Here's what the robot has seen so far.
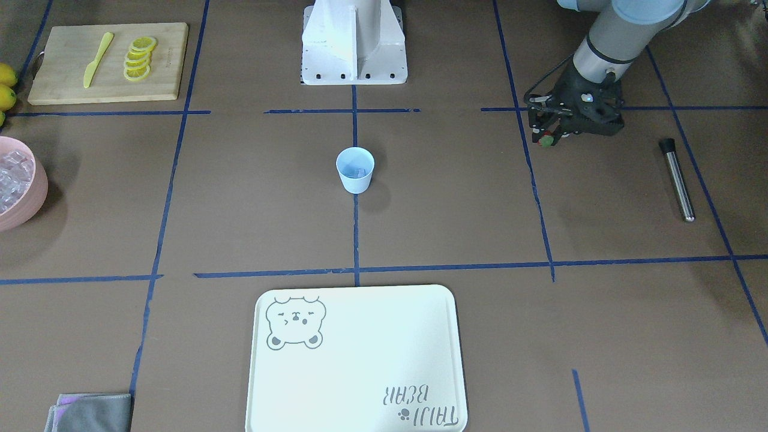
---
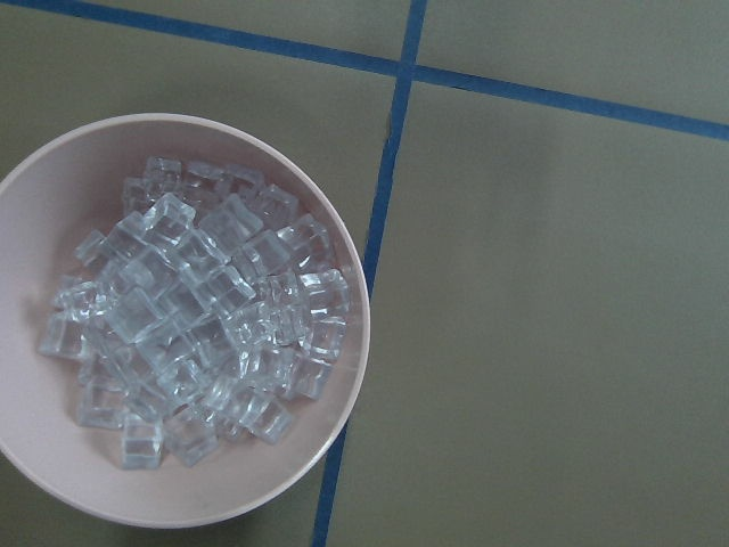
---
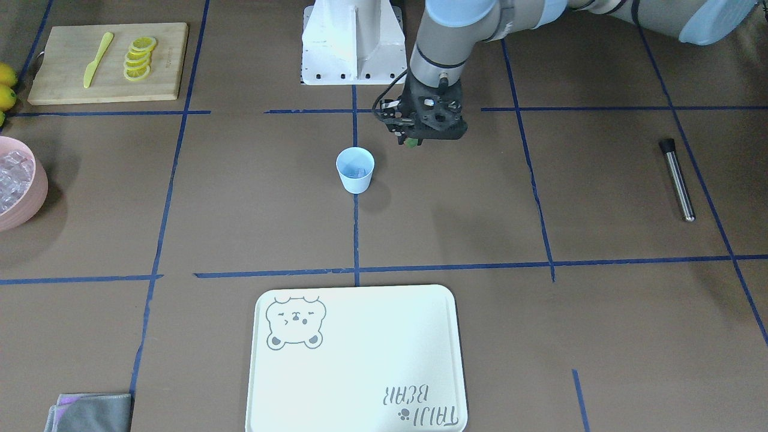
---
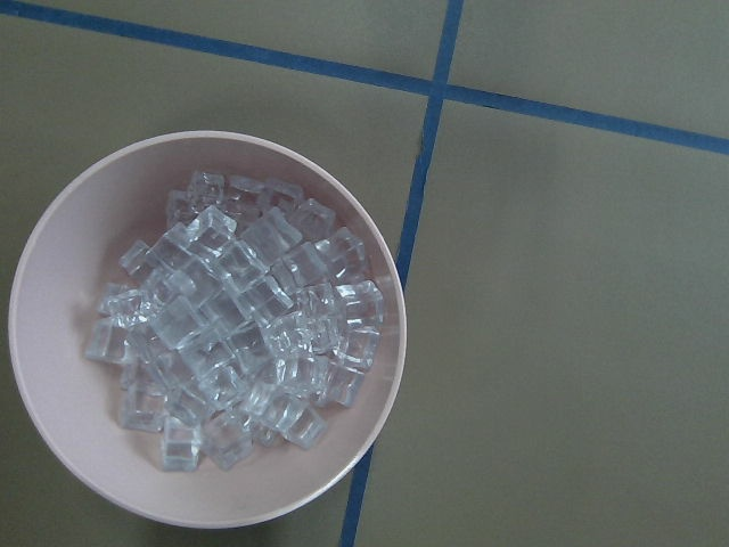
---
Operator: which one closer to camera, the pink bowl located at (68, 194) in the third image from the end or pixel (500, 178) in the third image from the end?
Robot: the pink bowl located at (68, 194) in the third image from the end
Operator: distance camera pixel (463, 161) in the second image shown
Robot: 0.346 metres
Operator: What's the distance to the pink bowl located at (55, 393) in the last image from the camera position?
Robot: 0.285 metres
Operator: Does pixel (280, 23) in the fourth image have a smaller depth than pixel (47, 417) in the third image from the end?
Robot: no
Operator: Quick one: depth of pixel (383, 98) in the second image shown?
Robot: 0.343 metres
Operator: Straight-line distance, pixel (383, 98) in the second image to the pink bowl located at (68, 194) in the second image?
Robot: 0.194 metres
